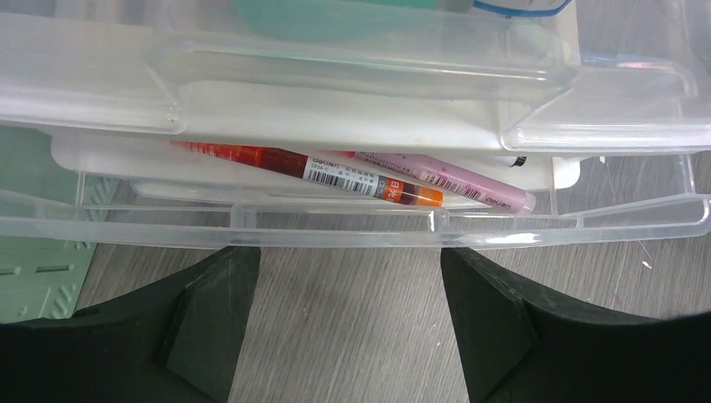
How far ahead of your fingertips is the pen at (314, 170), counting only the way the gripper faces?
1.4 centimeters
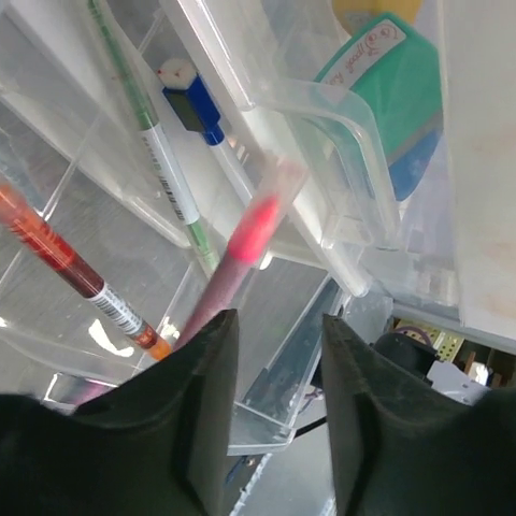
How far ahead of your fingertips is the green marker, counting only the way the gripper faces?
7.0 centimeters
